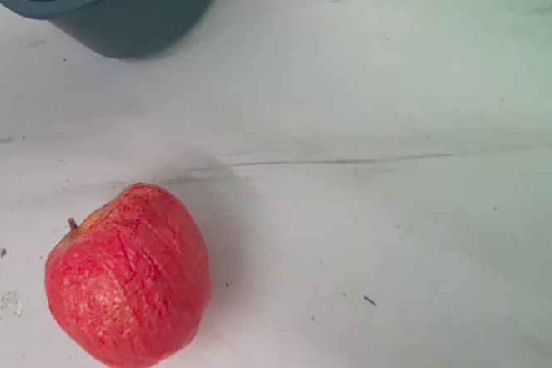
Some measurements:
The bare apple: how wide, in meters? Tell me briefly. 0.056m or so.
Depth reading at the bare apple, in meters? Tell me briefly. Roughly 0.179m.
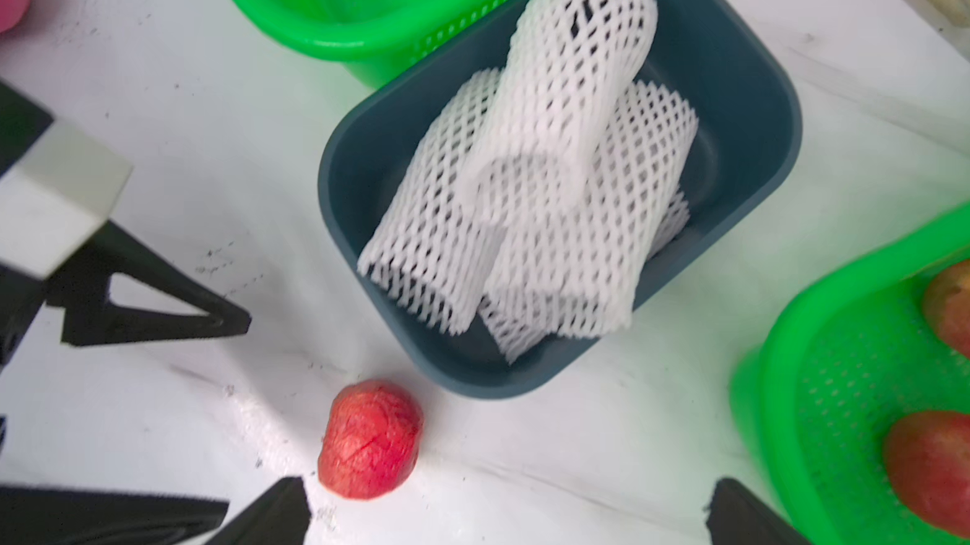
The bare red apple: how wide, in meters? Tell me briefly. 0.047m or so.
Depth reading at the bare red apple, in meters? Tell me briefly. Roughly 0.205m.
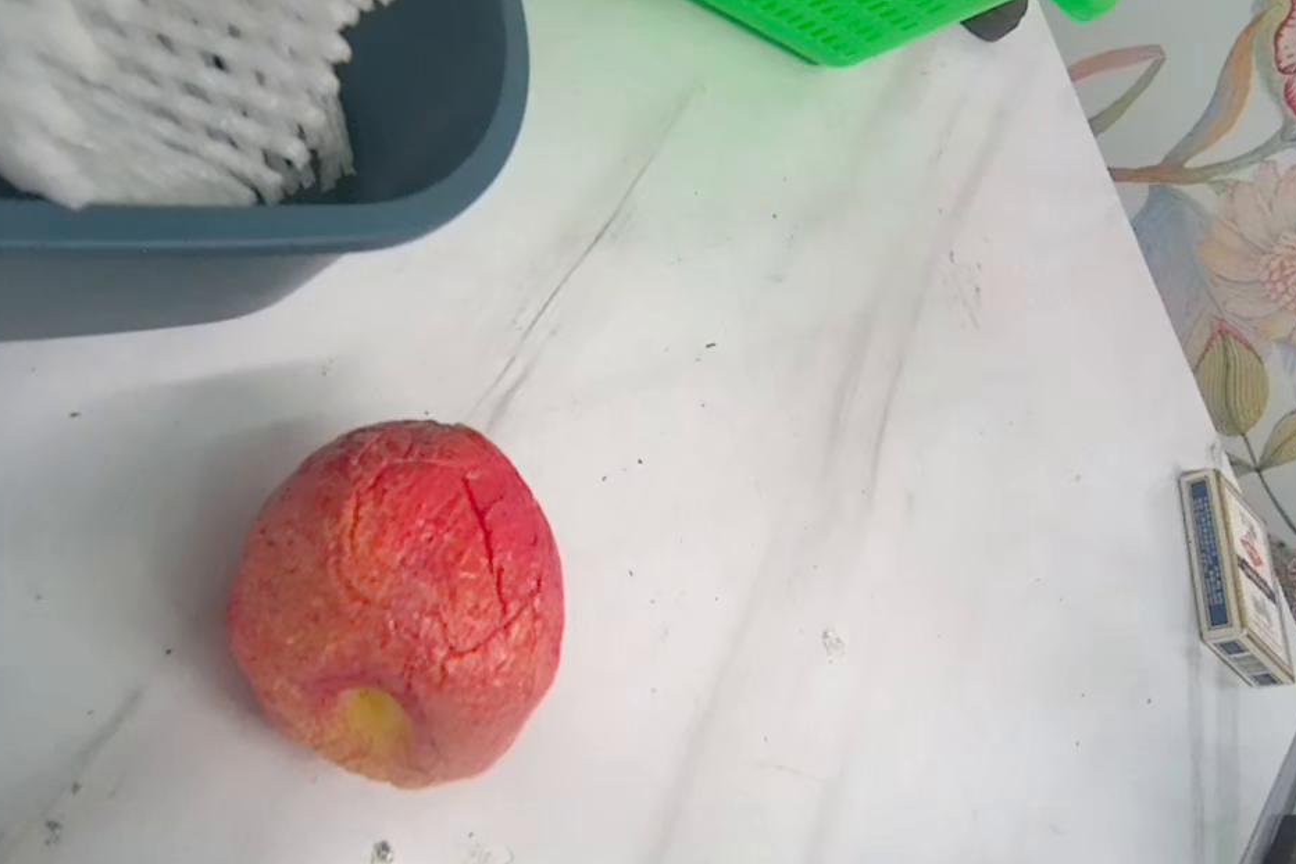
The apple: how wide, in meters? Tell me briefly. 0.050m or so.
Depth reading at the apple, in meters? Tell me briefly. Roughly 0.130m.
